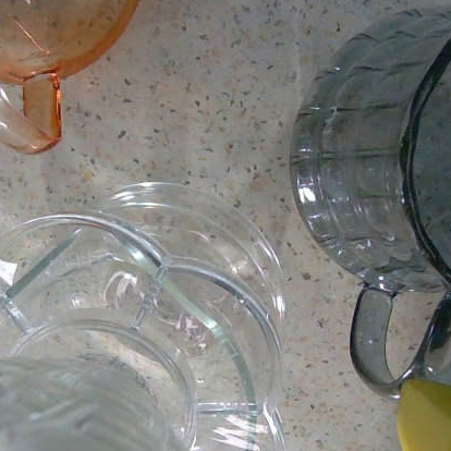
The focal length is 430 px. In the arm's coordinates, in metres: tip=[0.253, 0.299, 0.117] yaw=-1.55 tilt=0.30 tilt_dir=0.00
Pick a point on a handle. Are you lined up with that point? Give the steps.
Handle: at (44, 105)
Where the gripper would land: (246, 282)
Error right in the image: about -0.073 m
Error up in the image: about 0.076 m
Image right, in the arm's axes = (cos(yaw), sin(yaw)) = (cos(-1.55), sin(-1.55)) = (0.021, -1.000)
Image up, in the arm's axes = (-sin(yaw), cos(yaw)) = (1.000, 0.021)
Move = error right * image right + error up * image up = -0.073 * (0.021, -1.000) + 0.076 * (1.000, 0.021) = (0.074, 0.075) m
Target = tip + move = (0.253, 0.299) + (0.074, 0.075) = (0.327, 0.374) m
Length of the move = sqrt(0.074^2 + 0.075^2) = 0.105 m
Lined up (within 0.02 m)? 0.105 >= 0.02, so no
